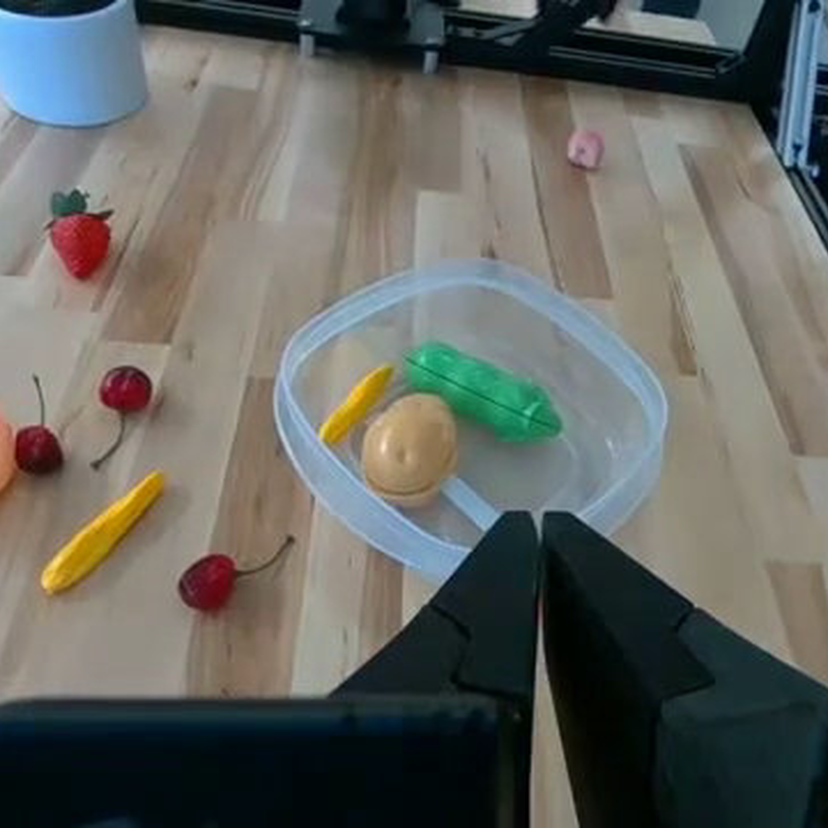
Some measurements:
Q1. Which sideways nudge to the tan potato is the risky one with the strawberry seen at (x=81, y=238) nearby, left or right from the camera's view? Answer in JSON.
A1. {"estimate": "left"}

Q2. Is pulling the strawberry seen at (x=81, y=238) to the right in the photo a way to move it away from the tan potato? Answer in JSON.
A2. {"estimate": "no"}

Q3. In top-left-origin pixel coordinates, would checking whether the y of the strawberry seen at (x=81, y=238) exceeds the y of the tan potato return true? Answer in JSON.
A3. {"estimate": "no"}

